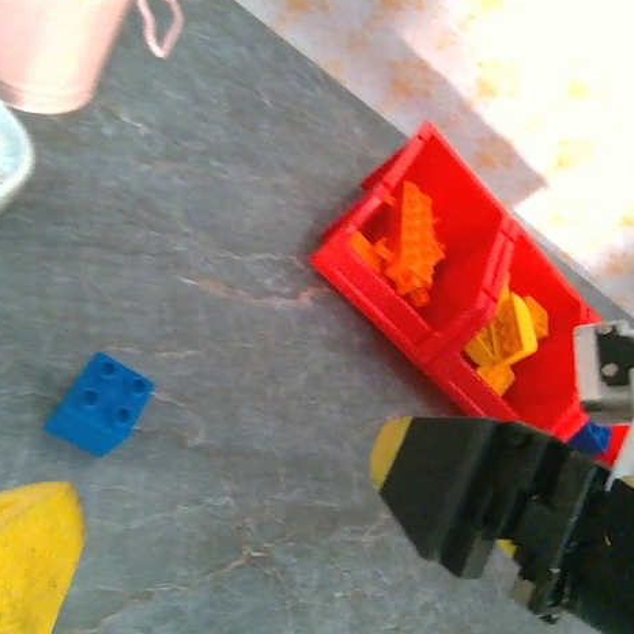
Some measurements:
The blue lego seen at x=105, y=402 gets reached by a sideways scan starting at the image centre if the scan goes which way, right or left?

left

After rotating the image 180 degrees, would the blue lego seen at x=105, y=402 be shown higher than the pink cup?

yes

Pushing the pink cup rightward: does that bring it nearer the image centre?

yes

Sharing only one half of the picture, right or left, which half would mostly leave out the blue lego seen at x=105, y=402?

right

